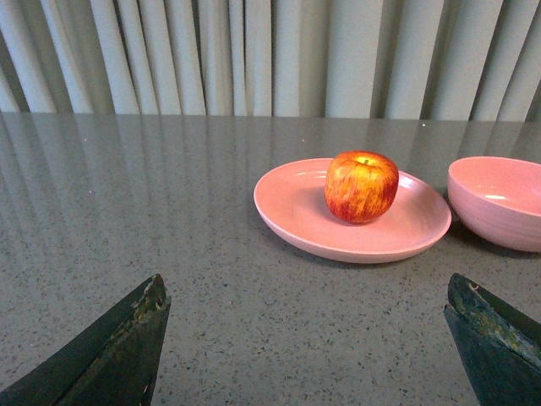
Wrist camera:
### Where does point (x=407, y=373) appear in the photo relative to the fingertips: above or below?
below

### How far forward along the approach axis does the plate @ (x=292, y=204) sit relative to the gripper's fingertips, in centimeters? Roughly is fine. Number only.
24

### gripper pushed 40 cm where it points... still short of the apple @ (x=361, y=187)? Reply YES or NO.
NO

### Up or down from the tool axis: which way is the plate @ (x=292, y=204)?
down

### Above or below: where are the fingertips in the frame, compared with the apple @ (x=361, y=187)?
below

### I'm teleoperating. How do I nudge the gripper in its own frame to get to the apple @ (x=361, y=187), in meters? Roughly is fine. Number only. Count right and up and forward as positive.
(0.07, -0.06, 0.19)

